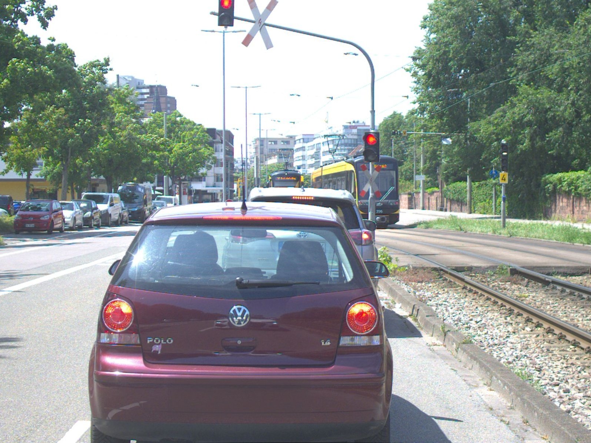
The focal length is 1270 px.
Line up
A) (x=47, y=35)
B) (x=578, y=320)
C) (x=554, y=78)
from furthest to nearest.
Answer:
(x=554, y=78) > (x=47, y=35) > (x=578, y=320)

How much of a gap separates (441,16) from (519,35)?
5.40m

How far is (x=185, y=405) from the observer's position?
626 centimetres

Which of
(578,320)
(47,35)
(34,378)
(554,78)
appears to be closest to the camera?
(34,378)

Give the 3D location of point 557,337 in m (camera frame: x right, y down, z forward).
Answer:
(2.93, 1.29, 14.20)

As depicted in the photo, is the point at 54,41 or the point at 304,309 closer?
the point at 304,309

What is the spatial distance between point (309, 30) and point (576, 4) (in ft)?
142

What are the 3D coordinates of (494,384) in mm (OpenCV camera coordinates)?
(1656, 1351, 10564)

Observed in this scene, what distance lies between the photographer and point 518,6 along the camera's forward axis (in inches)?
2845

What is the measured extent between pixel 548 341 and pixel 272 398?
7.90 metres

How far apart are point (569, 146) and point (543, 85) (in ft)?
11.6

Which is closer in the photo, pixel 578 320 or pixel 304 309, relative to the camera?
pixel 304 309

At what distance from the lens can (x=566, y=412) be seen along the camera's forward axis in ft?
28.4

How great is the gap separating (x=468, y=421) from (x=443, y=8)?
7075 cm

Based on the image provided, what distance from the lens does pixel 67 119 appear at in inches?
2533

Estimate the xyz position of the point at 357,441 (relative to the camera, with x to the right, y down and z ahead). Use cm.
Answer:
(32, 111, 646)

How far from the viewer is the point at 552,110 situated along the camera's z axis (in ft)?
227

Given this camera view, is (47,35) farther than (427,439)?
Yes

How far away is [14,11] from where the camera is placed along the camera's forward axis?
5153cm

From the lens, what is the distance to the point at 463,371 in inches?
452

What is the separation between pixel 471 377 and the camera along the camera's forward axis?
11207 mm

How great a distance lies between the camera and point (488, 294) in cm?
2001

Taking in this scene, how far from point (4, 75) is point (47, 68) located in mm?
2016
